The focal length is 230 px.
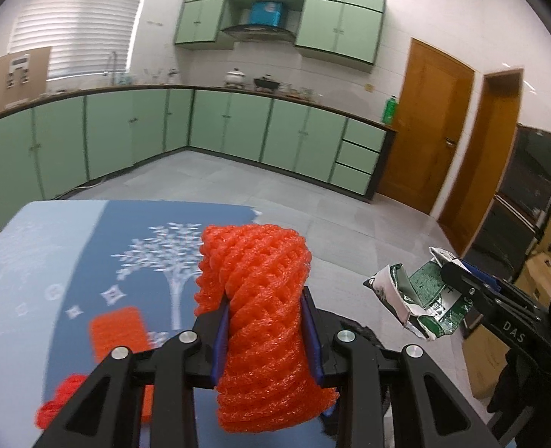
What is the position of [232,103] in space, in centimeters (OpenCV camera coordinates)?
(-42.8, -123.6, 210.4)

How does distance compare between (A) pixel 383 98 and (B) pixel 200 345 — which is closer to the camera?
(B) pixel 200 345

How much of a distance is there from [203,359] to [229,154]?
2.48 m

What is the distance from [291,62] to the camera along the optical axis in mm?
2168

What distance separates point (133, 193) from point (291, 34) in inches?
81.01

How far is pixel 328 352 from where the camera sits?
0.07 m

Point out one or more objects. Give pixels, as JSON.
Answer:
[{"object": "orange foam net", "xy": [262, 316]}]

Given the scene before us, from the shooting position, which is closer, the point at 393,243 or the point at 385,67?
the point at 393,243

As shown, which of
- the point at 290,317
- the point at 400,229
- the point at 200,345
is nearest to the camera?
the point at 200,345

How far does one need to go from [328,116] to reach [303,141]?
0.34m

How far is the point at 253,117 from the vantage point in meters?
2.11

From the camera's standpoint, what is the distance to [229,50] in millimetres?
2260

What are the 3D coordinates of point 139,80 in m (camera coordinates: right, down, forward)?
(-1.443, -1.575, 1.821)

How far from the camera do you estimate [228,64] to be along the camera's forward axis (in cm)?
234.6

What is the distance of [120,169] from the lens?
1.73m

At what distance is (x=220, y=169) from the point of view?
2105 millimetres

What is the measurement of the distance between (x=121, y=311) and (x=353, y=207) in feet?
6.49

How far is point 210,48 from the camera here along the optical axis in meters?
2.23
